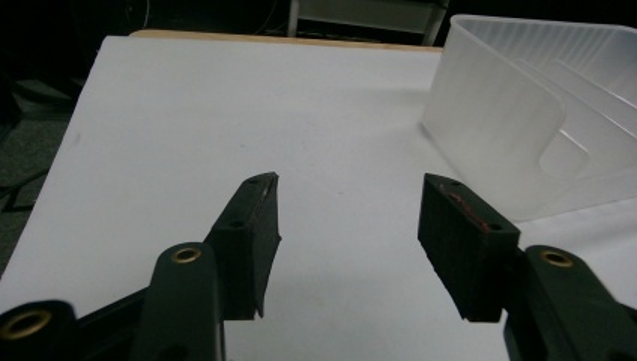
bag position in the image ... Not in frame
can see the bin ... Yes
